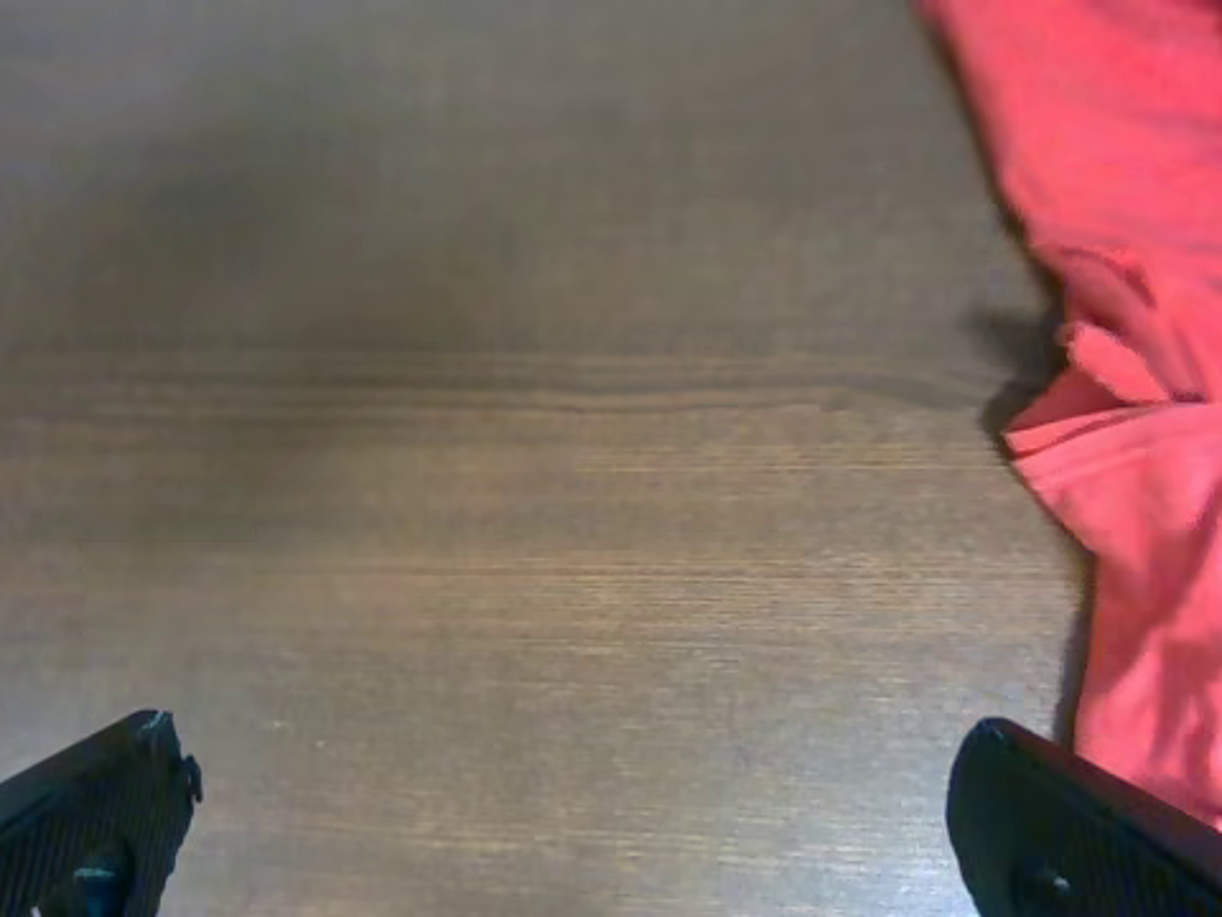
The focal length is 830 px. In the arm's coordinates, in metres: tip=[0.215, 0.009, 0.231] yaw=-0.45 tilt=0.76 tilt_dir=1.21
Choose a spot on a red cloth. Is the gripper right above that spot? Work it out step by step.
Red cloth: pixel (1182, 115)
Spot straight below the gripper: (624, 745)
Gap right in the image ≈ 0.261 m
Gap up in the image ≈ 0.274 m
Image right, in the arm's axes = (cos(yaw), sin(yaw)) = (cos(-0.45), sin(-0.45)) = (0.900, -0.435)
Image up, in the arm's axes = (-sin(yaw), cos(yaw)) = (0.435, 0.900)
Move = gap right × image right + gap up × image up = 0.261 × (0.900, -0.435) + 0.274 × (0.435, 0.900) = (0.354, 0.133) m
New position = tip + move = (0.215, 0.009) + (0.354, 0.133) = (0.569, 0.142) m
Distance to move = √(0.354² + 0.133²) = 0.378 m
Lined up (within 0.02 m)? 0.378 ≥ 0.02, so no
